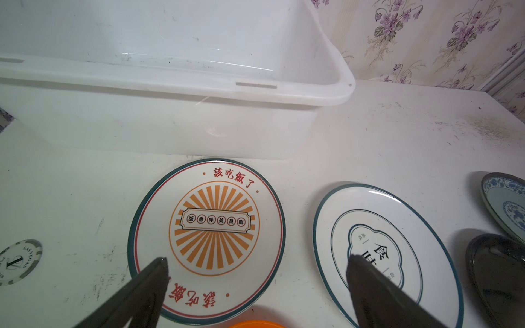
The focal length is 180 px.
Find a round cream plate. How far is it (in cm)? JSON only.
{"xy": [208, 220], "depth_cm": 23.3}
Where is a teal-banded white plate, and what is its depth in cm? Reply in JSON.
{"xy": [365, 223], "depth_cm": 26.0}
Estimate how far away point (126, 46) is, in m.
0.404
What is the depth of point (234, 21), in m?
0.383
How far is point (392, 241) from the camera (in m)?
0.251
